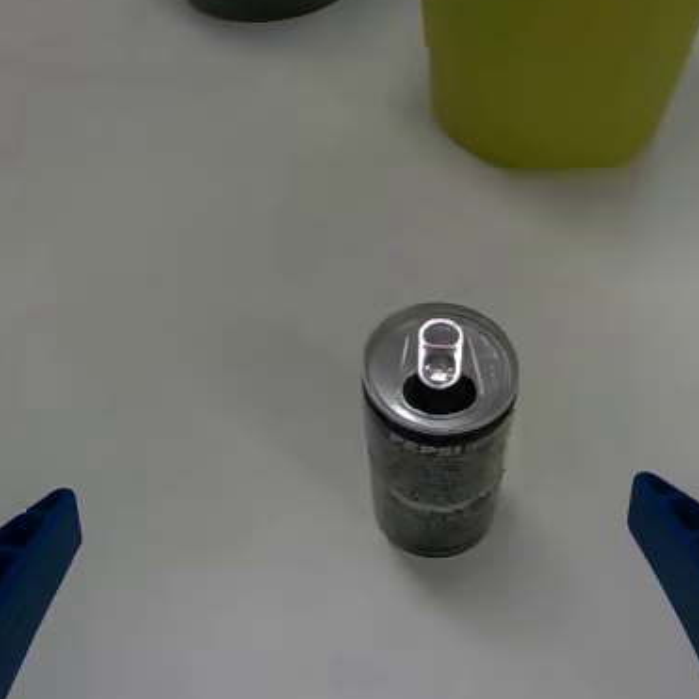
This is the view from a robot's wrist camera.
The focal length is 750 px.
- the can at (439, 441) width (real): 4.9 centimeters
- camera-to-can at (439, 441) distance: 23.0 centimeters
